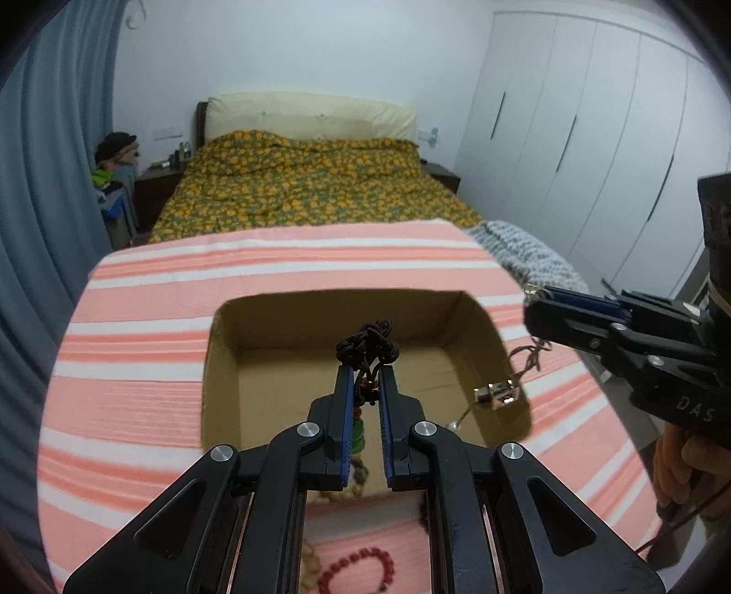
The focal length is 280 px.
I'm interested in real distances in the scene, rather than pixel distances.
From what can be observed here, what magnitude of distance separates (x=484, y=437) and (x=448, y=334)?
5.83 inches

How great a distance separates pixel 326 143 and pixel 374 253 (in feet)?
5.549

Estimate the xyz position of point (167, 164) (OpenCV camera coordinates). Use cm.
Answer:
(-152.8, -107.9, 161.3)

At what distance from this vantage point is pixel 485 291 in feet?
1.682

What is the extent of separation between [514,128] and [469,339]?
7.776ft

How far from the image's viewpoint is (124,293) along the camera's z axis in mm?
350

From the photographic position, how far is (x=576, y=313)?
0.335 feet

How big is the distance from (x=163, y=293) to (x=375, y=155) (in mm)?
1871

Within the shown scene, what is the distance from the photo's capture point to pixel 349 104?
176.3cm

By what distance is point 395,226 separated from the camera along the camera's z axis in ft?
2.091

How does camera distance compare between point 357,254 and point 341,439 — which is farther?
point 357,254

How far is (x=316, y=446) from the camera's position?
0.077 m

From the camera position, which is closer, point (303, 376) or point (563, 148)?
point (303, 376)

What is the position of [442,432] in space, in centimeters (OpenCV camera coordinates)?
(2.4, 4.0, 7.8)

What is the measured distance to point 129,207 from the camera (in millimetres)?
1443

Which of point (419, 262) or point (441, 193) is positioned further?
point (441, 193)

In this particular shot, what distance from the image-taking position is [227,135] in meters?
1.476

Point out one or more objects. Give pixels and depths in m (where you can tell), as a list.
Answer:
- dark corded necklace (368,343)
- cardboard box (219,366): 0.241 m
